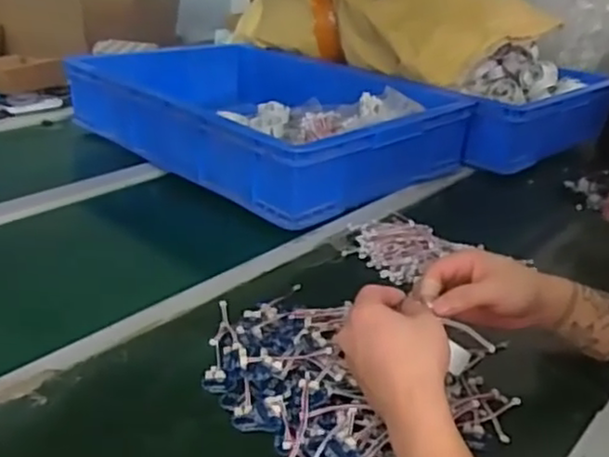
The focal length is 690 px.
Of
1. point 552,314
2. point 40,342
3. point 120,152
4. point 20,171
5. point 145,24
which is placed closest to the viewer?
point 552,314

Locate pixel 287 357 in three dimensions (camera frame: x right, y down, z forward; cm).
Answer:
(-1.5, 11.5, 61.1)

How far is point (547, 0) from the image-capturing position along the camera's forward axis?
1801mm

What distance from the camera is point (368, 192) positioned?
0.991 m

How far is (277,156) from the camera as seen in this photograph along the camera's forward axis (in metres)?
0.875

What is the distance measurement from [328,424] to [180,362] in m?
0.153

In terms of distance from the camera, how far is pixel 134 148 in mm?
1114

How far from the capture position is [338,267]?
2.699 feet

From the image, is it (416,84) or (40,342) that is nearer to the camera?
(40,342)

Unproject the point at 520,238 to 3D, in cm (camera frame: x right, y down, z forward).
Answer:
(35.8, 1.6, 114.4)

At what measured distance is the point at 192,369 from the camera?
0.616 metres

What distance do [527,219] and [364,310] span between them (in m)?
0.714

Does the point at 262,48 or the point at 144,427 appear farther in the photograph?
the point at 262,48

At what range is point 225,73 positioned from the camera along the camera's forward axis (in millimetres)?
1361

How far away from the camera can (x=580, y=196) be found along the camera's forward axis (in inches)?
43.96

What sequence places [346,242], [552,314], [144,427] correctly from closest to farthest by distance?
[144,427] → [552,314] → [346,242]

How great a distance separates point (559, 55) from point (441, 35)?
0.499 metres

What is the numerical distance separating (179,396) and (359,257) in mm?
330

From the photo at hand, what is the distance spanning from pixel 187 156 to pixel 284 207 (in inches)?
8.82

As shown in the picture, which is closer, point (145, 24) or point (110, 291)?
point (110, 291)

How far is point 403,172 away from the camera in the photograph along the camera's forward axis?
104.6 cm

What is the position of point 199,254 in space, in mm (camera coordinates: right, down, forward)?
(-160, 40, 1037)

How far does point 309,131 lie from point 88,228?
36.3 cm
